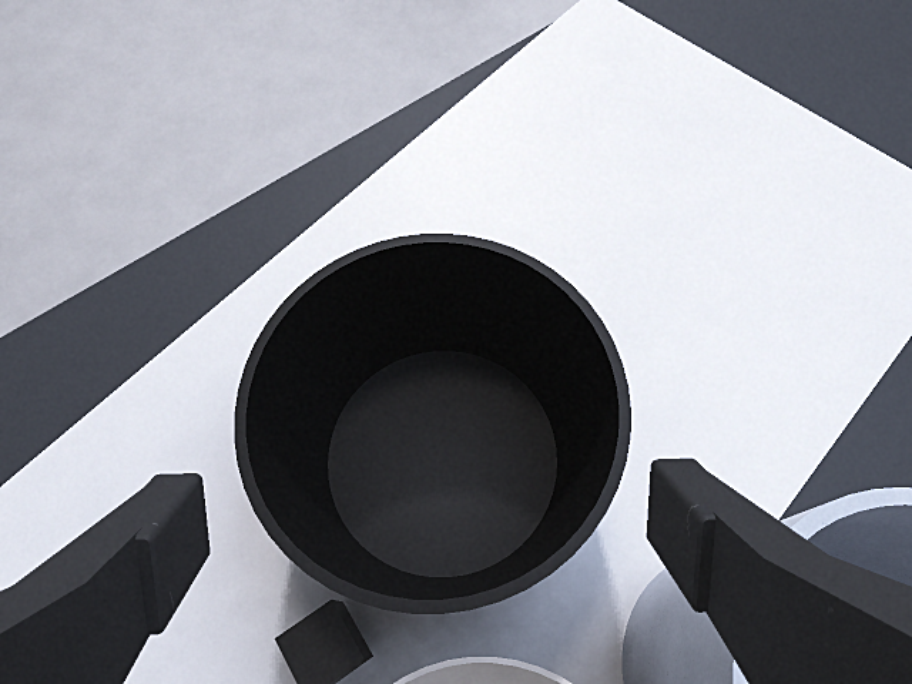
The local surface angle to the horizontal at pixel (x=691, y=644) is 90 degrees.
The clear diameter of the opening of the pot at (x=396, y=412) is 0.111 metres.
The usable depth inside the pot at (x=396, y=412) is 0.068 metres.
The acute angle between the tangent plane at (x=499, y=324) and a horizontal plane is 79 degrees.
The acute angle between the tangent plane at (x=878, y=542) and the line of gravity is 0 degrees.
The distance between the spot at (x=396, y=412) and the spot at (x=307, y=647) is 0.091 metres.
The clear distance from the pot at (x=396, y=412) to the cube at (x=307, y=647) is 0.010 metres.
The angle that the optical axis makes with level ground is 66 degrees.
